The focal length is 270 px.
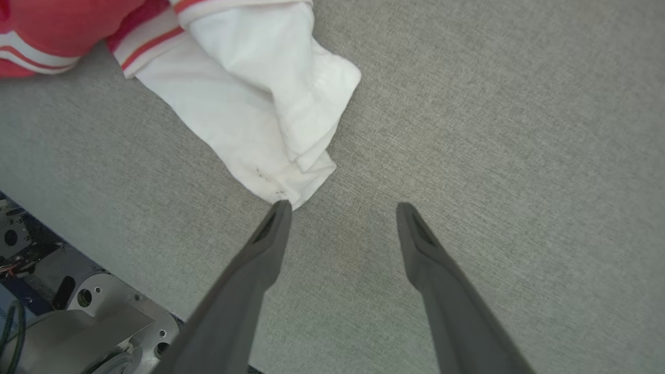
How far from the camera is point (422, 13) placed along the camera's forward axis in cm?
14.1

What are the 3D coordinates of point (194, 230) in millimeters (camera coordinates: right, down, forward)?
(-85, 27, 161)

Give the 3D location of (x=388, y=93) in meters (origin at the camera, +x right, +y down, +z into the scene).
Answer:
(0.031, -0.051, 0.143)

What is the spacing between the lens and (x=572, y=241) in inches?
5.67

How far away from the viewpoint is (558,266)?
146 millimetres

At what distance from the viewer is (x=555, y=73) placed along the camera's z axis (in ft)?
0.458

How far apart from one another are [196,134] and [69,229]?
0.121 m

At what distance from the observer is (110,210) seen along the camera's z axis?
0.548 feet

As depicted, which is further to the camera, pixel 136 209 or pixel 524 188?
pixel 136 209

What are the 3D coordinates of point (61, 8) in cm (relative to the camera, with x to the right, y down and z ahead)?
(-12.4, -8.2, 11.1)

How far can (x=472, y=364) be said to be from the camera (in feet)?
0.185

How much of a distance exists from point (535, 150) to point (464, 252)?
6.8 cm

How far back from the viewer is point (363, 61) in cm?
14.3

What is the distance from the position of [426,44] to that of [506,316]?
161 mm

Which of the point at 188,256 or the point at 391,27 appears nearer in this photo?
the point at 391,27

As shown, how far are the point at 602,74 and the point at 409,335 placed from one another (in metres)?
0.184

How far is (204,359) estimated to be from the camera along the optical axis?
53mm

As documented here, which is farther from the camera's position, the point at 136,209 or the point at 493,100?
the point at 136,209

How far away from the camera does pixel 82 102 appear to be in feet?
0.521

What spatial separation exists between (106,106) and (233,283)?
0.162 m

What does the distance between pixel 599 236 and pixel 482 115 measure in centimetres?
9.6
